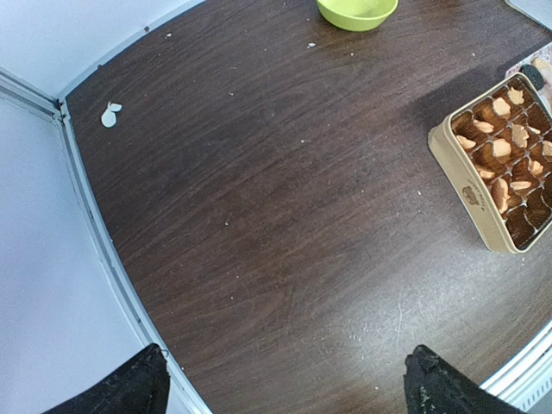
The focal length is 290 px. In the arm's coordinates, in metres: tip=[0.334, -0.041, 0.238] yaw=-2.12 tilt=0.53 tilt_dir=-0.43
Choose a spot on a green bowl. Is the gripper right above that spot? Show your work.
Green bowl: at (360, 21)
Going straight down, the gripper lands at: (301, 283)
Offset right in the image ≈ 0.079 m
Offset up in the image ≈ 0.311 m
Image right, in the arm's axes = (cos(yaw), sin(yaw)) = (cos(-2.12), sin(-2.12)) = (-0.522, -0.853)
Image up, in the arm's axes = (-sin(yaw), cos(yaw)) = (0.853, -0.522)
Move = offset right * image right + offset up * image up = 0.079 * (-0.522, -0.853) + 0.311 * (0.853, -0.522) = (0.224, -0.230) m
New position = tip + move = (0.334, -0.041) + (0.224, -0.230) = (0.558, -0.271) m
Length of the move = sqrt(0.224^2 + (-0.230)^2) = 0.321 m
Lined up (within 0.02 m)? 0.321 >= 0.02, so no
